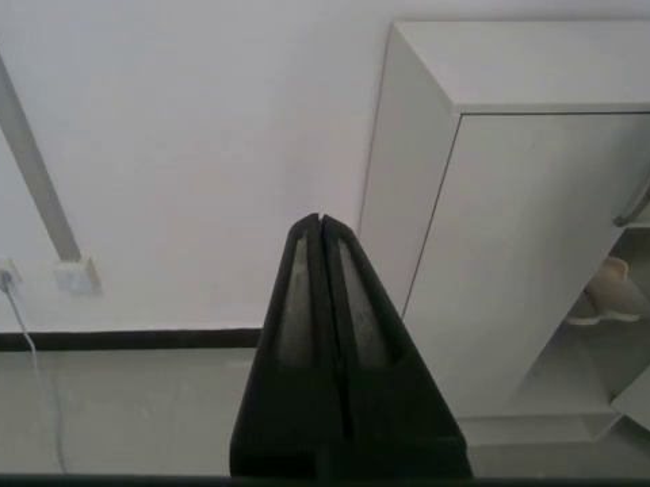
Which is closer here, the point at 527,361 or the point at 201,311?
the point at 527,361

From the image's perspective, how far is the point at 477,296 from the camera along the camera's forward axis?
0.640 metres

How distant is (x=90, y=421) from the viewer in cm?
96.0

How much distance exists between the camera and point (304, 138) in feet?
2.480

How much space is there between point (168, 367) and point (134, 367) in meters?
0.084

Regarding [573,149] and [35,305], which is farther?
[35,305]

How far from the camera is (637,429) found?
1092 millimetres

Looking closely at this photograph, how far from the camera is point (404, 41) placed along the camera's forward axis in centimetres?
58.9

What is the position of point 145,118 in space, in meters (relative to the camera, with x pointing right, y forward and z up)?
(-0.292, 0.699, 0.203)

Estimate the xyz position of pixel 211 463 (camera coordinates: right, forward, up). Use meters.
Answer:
(-0.244, 0.927, -0.473)

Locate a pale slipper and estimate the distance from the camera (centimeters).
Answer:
(611, 292), 86.5 centimeters

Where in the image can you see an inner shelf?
[591, 322]

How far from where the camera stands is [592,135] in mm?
481

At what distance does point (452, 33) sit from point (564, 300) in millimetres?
412

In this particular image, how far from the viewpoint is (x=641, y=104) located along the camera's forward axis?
1.532ft

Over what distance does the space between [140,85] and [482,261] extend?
1.836 ft

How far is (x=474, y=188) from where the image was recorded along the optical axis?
19.66 inches

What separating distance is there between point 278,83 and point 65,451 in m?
0.891

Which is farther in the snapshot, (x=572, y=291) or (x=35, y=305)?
(x=35, y=305)
